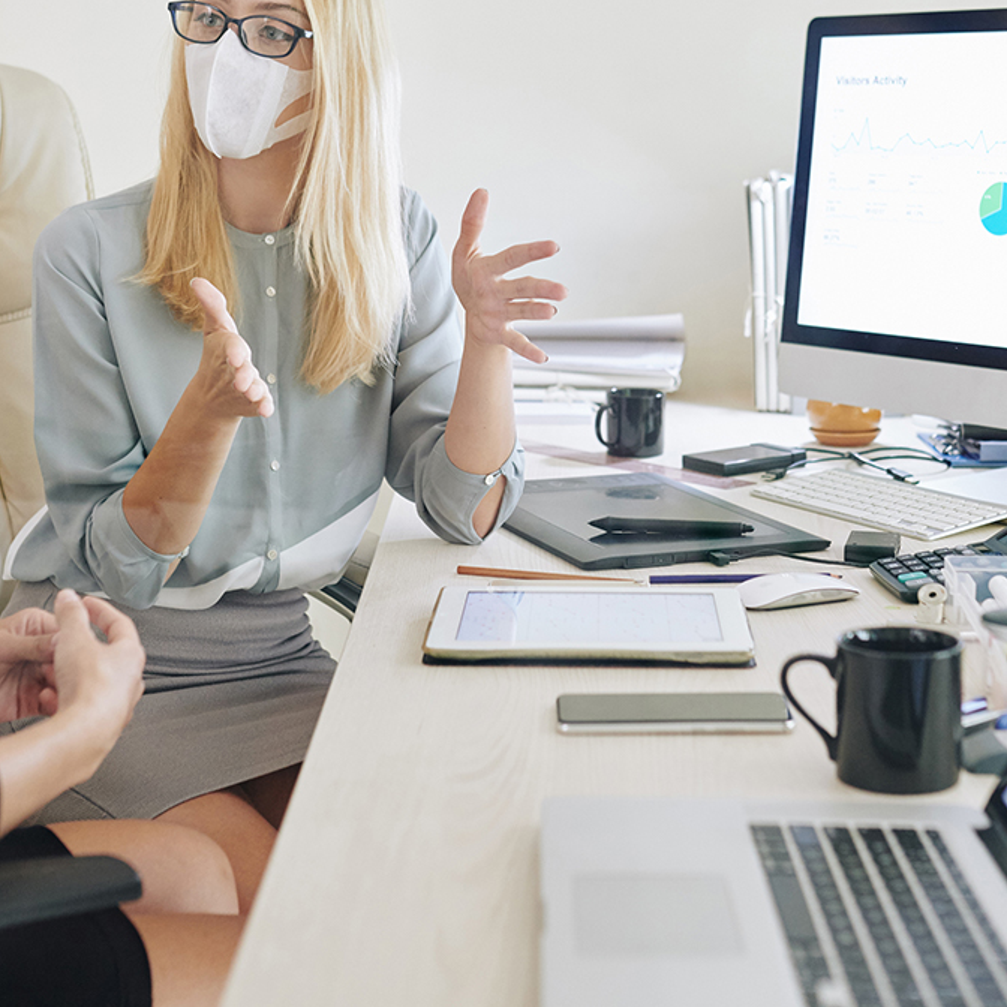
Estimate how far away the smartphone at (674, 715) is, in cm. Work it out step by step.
Edges: (557, 713), (789, 712)
True size across the line of sight ≈ 14.7 cm
Apparent size = √((789 − 557)² + (713 − 712)²) = 232 px
Focal length ≈ 1300 px
Distance from the camera = focal length × true size / apparent size = 1300 × 14.7 / 232 = 82.4 cm
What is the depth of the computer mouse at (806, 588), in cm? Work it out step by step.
Edges: (740, 599), (855, 586)
True size across the line of sight ≈ 9.3 cm
Apparent size = √((855 − 740)² + (599 − 586)²) = 116 px
Distance from the camera = focal length × true size / apparent size = 1300 × 9.3 / 116 = 104.2 cm
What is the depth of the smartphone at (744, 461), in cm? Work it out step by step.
Edges: (682, 464), (806, 454)
True size across the line of sight ≈ 14.9 cm
Apparent size = √((806 − 682)² + (464 − 454)²) = 124 px
Distance from the camera = focal length × true size / apparent size = 1300 × 14.9 / 124 = 156.2 cm
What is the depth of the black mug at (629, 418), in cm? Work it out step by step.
Edges: (594, 423), (663, 423)
True size across the line of sight ≈ 8.6 cm
Apparent size = 663 − 594 = 69 px
Distance from the camera = focal length × true size / apparent size = 1300 × 8.6 / 69 = 162.0 cm
